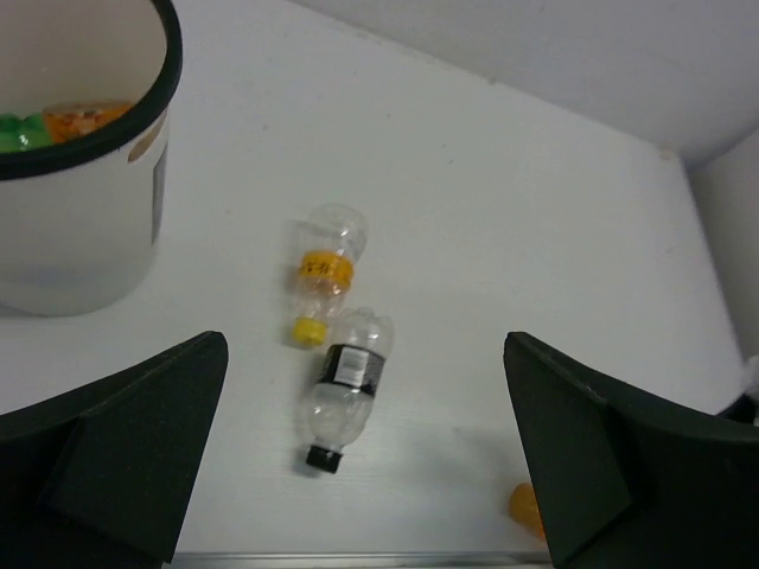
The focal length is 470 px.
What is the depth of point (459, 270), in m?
0.58
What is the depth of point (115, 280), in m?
0.38
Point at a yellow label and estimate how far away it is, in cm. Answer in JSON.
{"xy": [330, 266], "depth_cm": 45.7}
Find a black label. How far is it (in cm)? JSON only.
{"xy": [351, 366], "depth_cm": 42.2}
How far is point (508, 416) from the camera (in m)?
0.53
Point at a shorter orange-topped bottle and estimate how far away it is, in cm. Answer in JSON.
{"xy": [333, 236], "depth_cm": 46.3}
